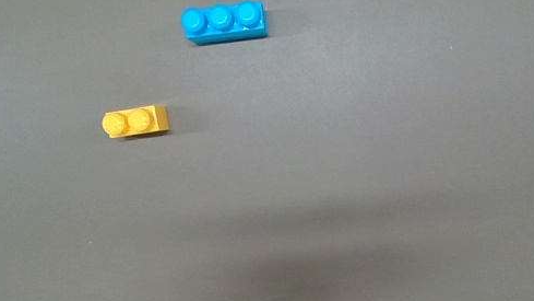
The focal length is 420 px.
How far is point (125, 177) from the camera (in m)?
0.556
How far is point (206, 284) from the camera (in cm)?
57.2
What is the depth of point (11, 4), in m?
0.530
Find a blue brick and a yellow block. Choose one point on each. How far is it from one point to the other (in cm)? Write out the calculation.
Blue brick: pixel (217, 24), depth ≈ 47.9 cm
Yellow block: pixel (149, 118), depth ≈ 50.0 cm
Offset across the image ≈ 13.5 cm
Depth offset = 50.0 - 47.9 = 2.1 cm
Straight-line distance = sqrt(offset across the image^2 + depth offset^2) = sqrt(13.5^2 + 2.1^2) = 13.7 cm
